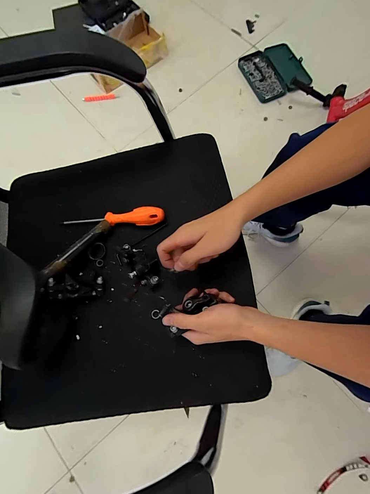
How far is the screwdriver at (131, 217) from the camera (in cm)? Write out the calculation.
Edge pixels: (64, 221), (161, 221)
Physical size across the view ~ 17.6 cm
Size in pixels = 161 - 64 = 97 px
Focal length ~ 240 px
Distance = focal length * physical size / size in pixels = 240 * 17.6 / 97 = 43.5 cm
